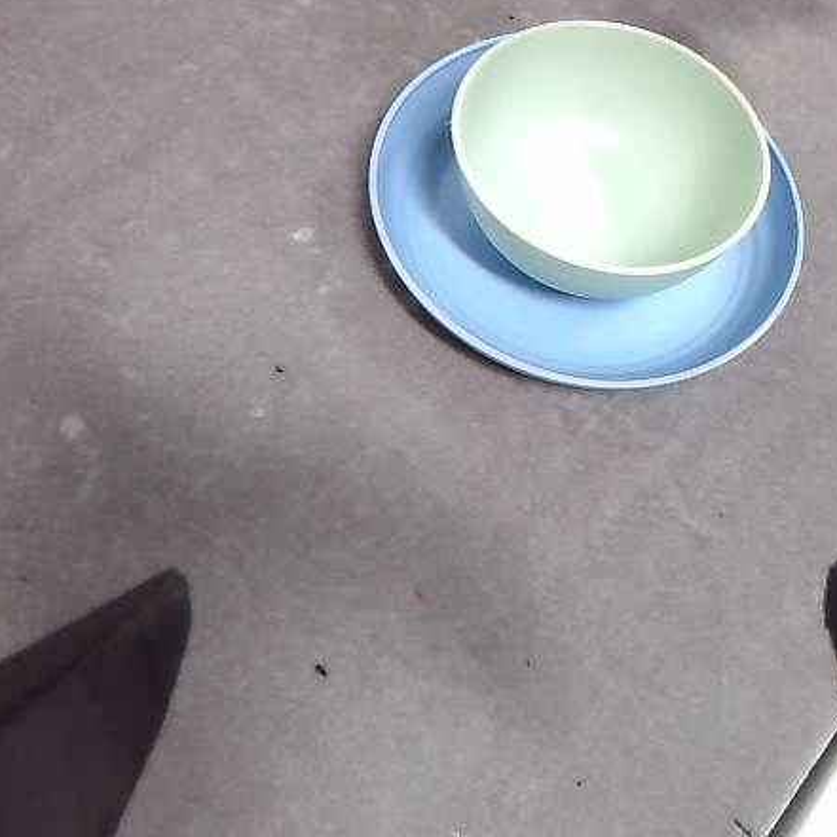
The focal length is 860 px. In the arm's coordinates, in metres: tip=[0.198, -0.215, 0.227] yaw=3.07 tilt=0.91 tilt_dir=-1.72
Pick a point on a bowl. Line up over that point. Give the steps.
Bowl: at (613, 158)
Going straight down, the gripper lands at: (460, 777)
Gap right in the image ≈ 0.068 m
Gap up in the image ≈ 0.275 m
Image right, in the arm's axes = (cos(yaw), sin(yaw)) = (cos(3.07), sin(3.07)) = (-0.997, 0.072)
Image up, in the arm's axes = (-sin(yaw), cos(yaw)) = (-0.072, -0.997)
Move = gap right · image right + gap up · image up = 0.068 · (-0.997, 0.072) + 0.275 · (-0.072, -0.997) = (-0.088, -0.269) m
New position = tip + move = (0.198, -0.215) + (-0.088, -0.269) = (0.110, -0.484) m
Length of the move = √((-0.088)² + (-0.269)²) = 0.283 m
Lined up before moving (within 0.02 m)? 0.283 ≥ 0.02, so no
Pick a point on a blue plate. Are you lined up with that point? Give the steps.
Blue plate: at (659, 338)
Going straight down, the gripper lands at: (460, 777)
Gap right in the image ≈ 0.084 m
Gap up in the image ≈ 0.178 m
Image right, in the arm's axes = (cos(yaw), sin(yaw)) = (cos(3.07), sin(3.07)) = (-0.997, 0.072)
Image up, in the arm's axes = (-sin(yaw), cos(yaw)) = (-0.072, -0.997)
Move = gap right · image right + gap up · image up = 0.084 · (-0.997, 0.072) + 0.178 · (-0.072, -0.997) = (-0.097, -0.171) m
New position = tip + move = (0.198, -0.215) + (-0.097, -0.171) = (0.101, -0.386) m
Length of the move = √((-0.097)² + (-0.171)²) = 0.197 m
Lined up (within 0.02 m)? 0.197 ≥ 0.02, so no
